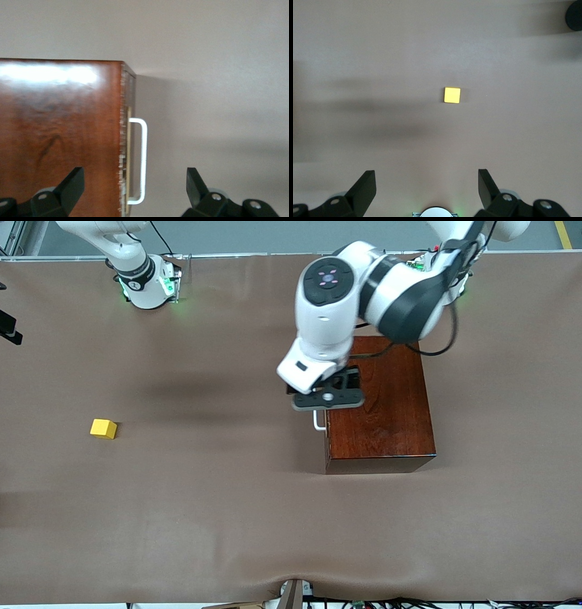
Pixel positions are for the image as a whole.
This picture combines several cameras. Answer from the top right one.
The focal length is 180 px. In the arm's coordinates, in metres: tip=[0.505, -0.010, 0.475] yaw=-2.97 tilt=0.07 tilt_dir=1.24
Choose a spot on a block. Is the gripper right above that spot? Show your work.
Block: at (452, 95)
Spot straight below the gripper: (438, 102)
Error right in the picture ≈ 0.046 m
Error up in the picture ≈ 0.027 m
Picture right, in the arm's axes = (cos(yaw), sin(yaw)) = (cos(-2.97), sin(-2.97)) = (-0.985, -0.171)
Picture up, in the arm's axes = (-sin(yaw), cos(yaw)) = (0.171, -0.985)
Move = error right × picture right + error up × picture up = 0.046 × (-0.985, -0.171) + 0.027 × (0.171, -0.985) = (-0.041, -0.034) m
Goal = tip + move = (0.505, -0.010) + (-0.041, -0.034) = (0.464, -0.044) m
Length of the move = √((-0.041)² + (-0.034)²) = 0.053 m
Lined up (within 0.02 m)? 0.053 ≥ 0.02, so no
